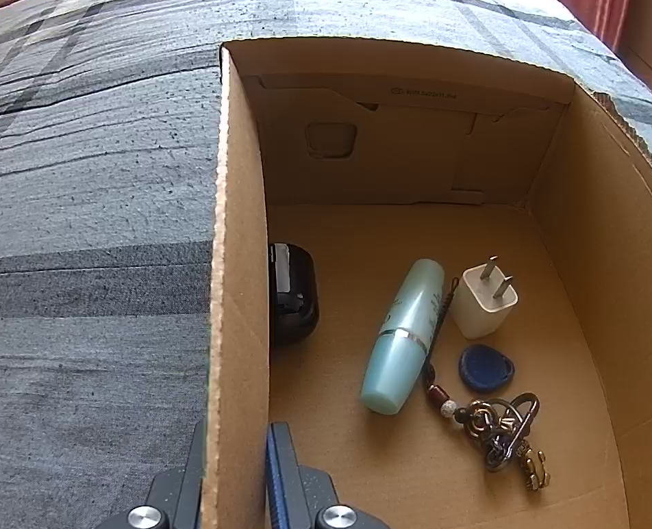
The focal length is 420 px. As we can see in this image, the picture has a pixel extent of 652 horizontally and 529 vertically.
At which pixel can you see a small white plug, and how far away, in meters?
[484, 300], 0.206 meters

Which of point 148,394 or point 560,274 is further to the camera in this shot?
point 560,274

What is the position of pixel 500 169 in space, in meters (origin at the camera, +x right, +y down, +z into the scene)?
(0.123, -0.068, 0.272)

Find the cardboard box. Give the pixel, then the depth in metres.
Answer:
[237, 280], 0.111 metres

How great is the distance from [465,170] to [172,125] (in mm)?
237

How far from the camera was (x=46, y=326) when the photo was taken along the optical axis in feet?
0.675

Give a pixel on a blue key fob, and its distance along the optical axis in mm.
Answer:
(484, 367), 208 mm

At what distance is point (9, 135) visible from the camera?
0.339m

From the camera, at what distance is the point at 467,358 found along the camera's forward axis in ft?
0.689

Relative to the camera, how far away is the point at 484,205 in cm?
29.2

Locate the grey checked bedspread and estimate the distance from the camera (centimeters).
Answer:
(4, 211), 26.7 centimeters

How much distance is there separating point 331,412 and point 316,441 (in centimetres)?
1.6

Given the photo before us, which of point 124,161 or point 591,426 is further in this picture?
point 124,161

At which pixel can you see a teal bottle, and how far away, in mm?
(400, 334), 192 mm

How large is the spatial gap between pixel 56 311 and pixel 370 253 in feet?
0.631

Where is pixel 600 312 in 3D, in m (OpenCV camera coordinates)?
(0.173, 0.021, 0.221)

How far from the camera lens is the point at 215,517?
0.064m

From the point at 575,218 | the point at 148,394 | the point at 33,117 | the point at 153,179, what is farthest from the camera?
the point at 33,117

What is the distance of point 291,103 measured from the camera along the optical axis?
0.723 ft

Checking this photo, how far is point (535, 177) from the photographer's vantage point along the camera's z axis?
0.278 meters

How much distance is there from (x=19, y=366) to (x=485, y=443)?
0.834ft

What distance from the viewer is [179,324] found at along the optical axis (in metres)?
0.214
